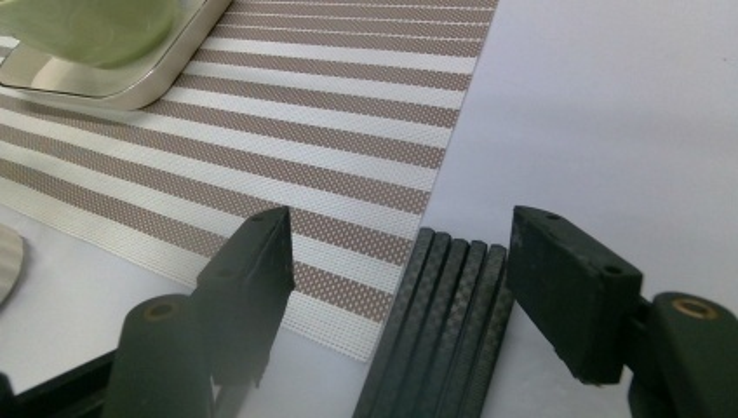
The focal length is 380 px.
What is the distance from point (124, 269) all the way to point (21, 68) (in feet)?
0.699

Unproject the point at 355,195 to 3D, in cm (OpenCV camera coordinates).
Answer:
(-0.5, -0.5, 16.6)

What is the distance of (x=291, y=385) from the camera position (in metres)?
0.134

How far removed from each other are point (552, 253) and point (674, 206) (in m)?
0.087

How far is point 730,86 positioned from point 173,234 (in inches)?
9.70

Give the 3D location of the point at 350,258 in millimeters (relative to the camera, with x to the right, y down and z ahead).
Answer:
(-7, 21, 152)

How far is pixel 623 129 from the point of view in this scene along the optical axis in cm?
15.1

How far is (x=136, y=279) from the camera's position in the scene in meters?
0.173

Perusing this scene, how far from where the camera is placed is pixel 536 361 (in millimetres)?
120

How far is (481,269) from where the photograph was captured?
0.445 ft

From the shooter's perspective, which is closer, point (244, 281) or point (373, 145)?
point (244, 281)

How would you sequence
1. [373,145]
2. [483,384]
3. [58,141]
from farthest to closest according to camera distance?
1. [58,141]
2. [373,145]
3. [483,384]

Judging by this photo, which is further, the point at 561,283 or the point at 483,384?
the point at 483,384

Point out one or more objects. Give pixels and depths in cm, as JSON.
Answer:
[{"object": "chopsticks", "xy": [442, 331], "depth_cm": 12.8}]

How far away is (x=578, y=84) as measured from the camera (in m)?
0.166

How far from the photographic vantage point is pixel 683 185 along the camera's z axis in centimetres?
13.5

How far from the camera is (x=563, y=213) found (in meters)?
0.141
